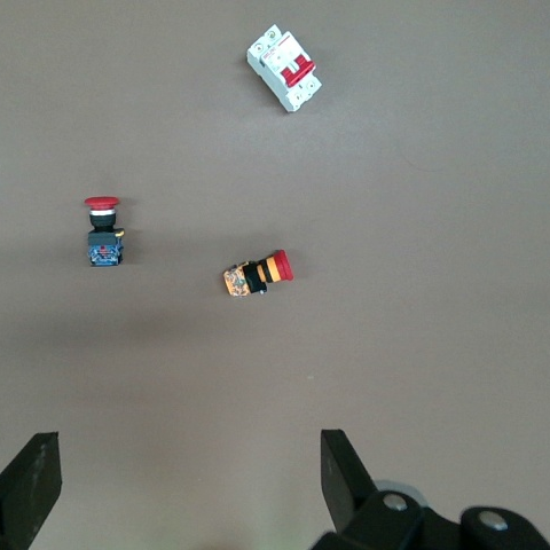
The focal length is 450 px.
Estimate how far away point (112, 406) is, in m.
0.583
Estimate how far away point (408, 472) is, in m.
0.601
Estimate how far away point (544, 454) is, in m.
0.592
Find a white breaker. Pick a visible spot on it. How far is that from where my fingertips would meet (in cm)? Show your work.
Where the fingertips would meet: at (190, 438), depth ≈ 16.4 cm
White breaker: at (276, 56), depth ≈ 42.8 cm
Ahead = object depth - fingertip depth = 42.8 - 16.4 = 26.4 cm
Right of the fingertips ≈ 6.7 cm
Down from the fingertips ≈ -27.4 cm
Distance = √(ahead² + right² + down²) = √(26.4² + 6.7² + (-27.4)²) = 38.6 cm
